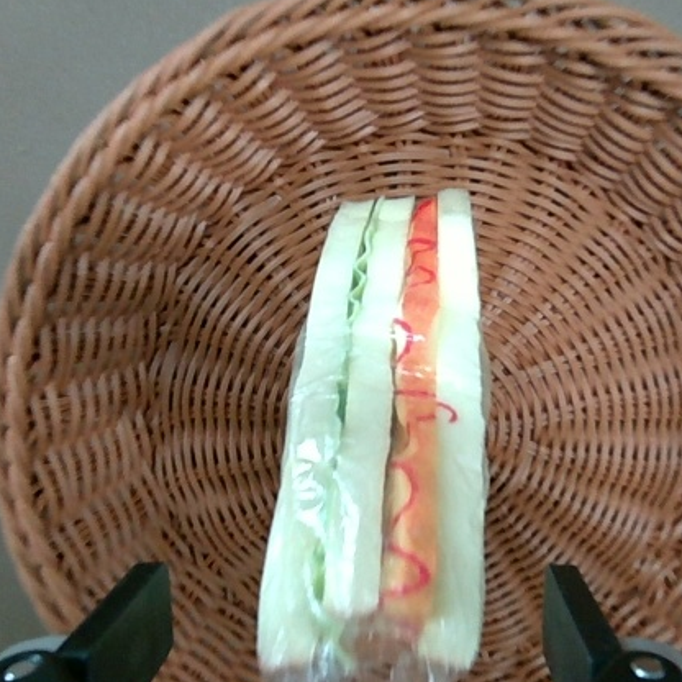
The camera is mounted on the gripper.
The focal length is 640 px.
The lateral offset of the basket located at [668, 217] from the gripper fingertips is 105 mm right.
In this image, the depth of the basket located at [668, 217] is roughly 226 mm.
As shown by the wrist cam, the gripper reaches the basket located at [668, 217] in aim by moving up.
